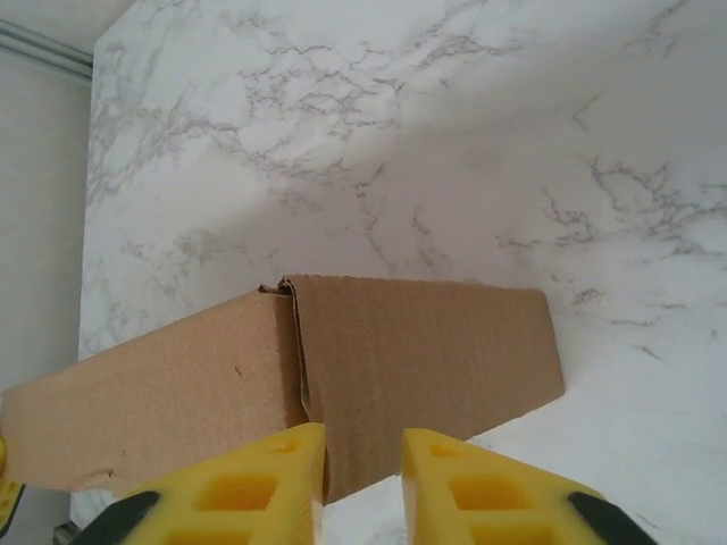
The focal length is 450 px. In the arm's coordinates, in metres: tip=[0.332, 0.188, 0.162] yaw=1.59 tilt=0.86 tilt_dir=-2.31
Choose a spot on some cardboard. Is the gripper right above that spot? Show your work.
Cardboard: pixel (379, 357)
Where the gripper would land: (578, 383)
Error right in the picture ≈ -0.012 m
Error up in the picture ≈ 0.018 m
Picture right, in the arm's axes = (cos(yaw), sin(yaw)) = (cos(1.59), sin(1.59)) = (-0.019, 1.000)
Picture up, in the arm's axes = (-sin(yaw), cos(yaw)) = (-1.000, -0.019)
Move = error right · picture right + error up · picture up = -0.012 · (-0.019, 1.000) + 0.018 · (-1.000, -0.019) = (-0.018, -0.012) m
New position = tip + move = (0.332, 0.188) + (-0.018, -0.012) = (0.314, 0.176) m
Distance to move = √((-0.018)² + (-0.012)²) = 0.022 m
Lined up (within 0.02 m)? 0.022 ≥ 0.02, so no
